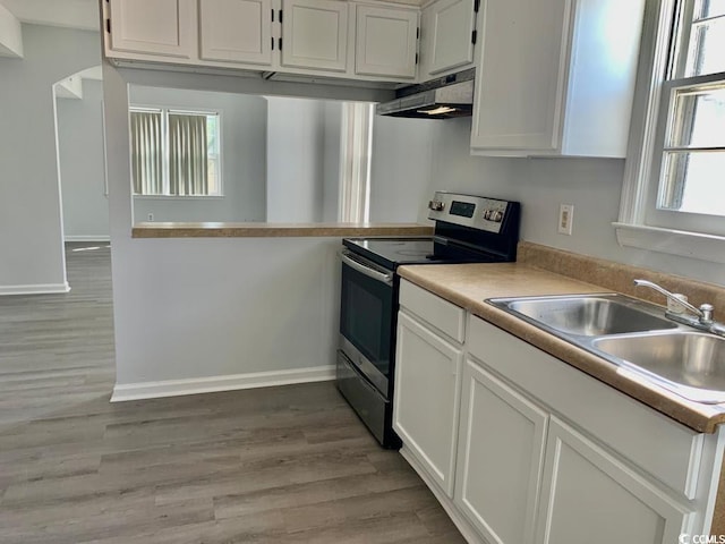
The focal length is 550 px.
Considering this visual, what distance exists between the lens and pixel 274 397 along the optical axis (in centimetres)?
317

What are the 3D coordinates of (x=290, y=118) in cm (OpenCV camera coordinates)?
(-96, -204, 734)

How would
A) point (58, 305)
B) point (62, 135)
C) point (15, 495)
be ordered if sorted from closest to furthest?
point (15, 495) < point (58, 305) < point (62, 135)

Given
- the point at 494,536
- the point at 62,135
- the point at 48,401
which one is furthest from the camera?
the point at 62,135

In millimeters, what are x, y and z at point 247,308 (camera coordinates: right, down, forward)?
(-673, 216, 3238)

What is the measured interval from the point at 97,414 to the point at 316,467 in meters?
1.27

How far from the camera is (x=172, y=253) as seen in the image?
9.96ft

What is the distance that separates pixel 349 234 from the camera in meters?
3.32

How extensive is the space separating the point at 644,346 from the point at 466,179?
5.56 feet

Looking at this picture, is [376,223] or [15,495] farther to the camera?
[376,223]

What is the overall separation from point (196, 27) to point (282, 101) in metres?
4.99

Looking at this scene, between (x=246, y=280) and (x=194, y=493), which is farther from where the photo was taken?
(x=246, y=280)

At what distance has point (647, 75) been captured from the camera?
1.87 m

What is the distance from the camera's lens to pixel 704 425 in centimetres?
103

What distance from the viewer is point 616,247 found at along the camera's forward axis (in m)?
2.03

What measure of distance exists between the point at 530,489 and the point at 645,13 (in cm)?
158

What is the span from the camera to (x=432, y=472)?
218cm

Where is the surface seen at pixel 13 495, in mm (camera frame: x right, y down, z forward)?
(-1385, 887, 2191)

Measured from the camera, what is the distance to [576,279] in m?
2.20

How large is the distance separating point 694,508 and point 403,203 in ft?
9.97

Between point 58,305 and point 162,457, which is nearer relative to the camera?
point 162,457

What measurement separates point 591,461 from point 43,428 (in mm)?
2567

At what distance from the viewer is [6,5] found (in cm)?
438
